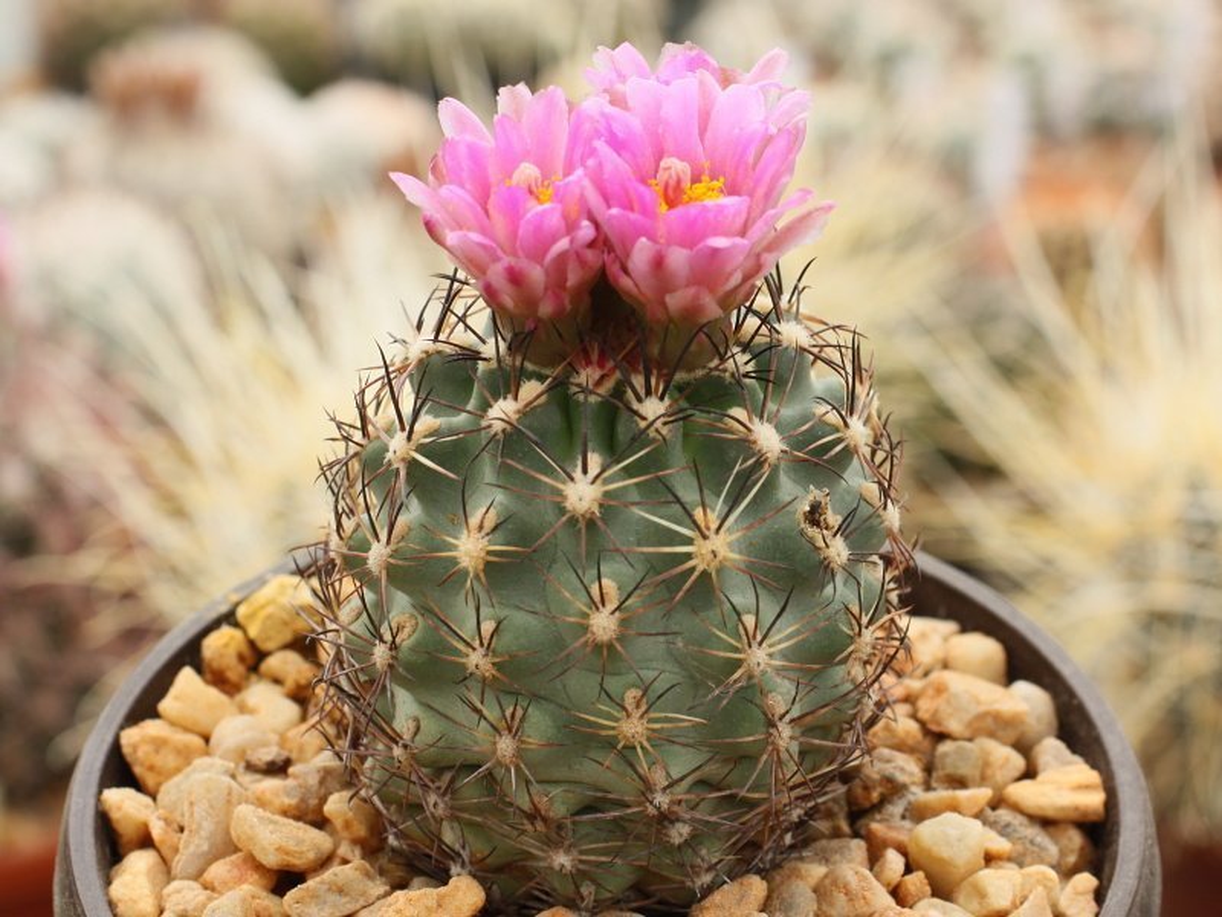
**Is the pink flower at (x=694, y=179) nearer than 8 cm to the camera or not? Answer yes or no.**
No.

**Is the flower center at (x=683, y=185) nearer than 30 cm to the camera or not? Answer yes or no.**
Yes.

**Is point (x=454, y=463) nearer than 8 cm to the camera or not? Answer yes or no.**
No.

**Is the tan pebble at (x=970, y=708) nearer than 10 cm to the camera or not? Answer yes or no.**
No.

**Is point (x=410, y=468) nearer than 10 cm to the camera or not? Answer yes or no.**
No.

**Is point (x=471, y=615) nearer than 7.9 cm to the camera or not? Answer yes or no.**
No.

